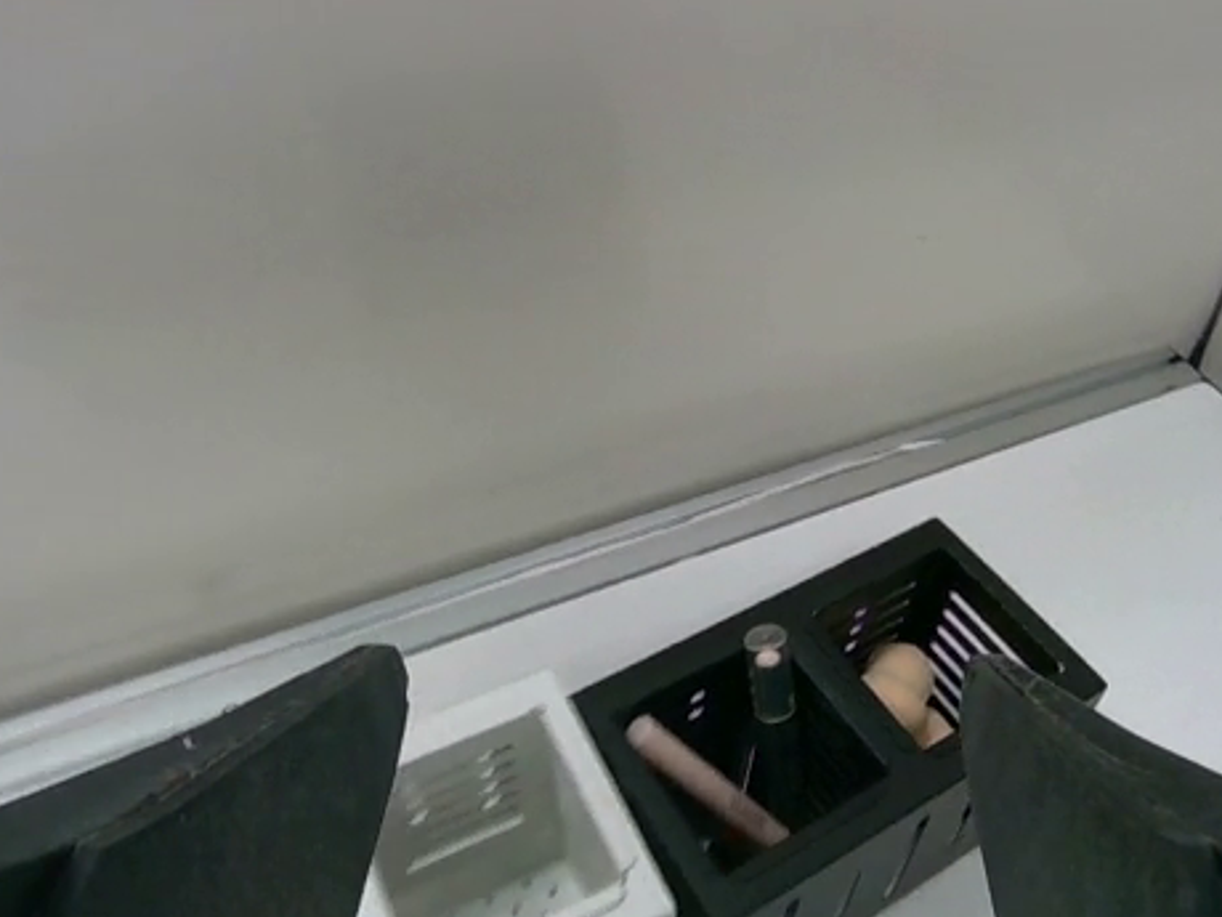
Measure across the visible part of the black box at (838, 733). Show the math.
Physical span ≈ 13.9 cm
Endpoints: (771, 599), (915, 887)
Span in the image = √((915 - 771)² + (887 - 599)²) = 322 px
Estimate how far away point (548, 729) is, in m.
0.39
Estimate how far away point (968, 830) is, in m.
0.45
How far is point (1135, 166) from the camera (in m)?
0.64
